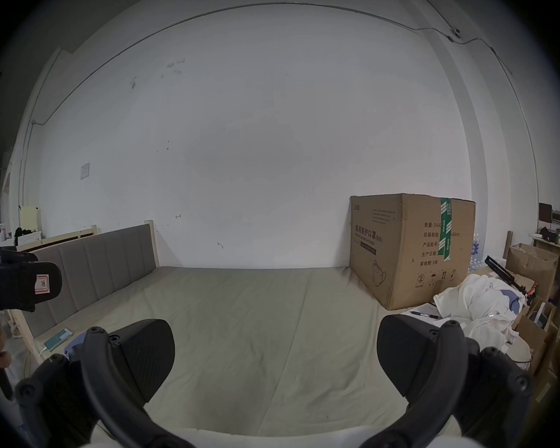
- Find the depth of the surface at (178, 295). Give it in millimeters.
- About 801 millimeters from the camera.
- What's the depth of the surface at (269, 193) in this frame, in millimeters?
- Roughly 1206 millimeters.
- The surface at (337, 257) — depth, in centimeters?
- Around 124.1 centimeters.
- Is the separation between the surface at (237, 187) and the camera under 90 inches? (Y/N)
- Y
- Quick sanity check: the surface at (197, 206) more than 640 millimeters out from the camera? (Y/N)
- Y
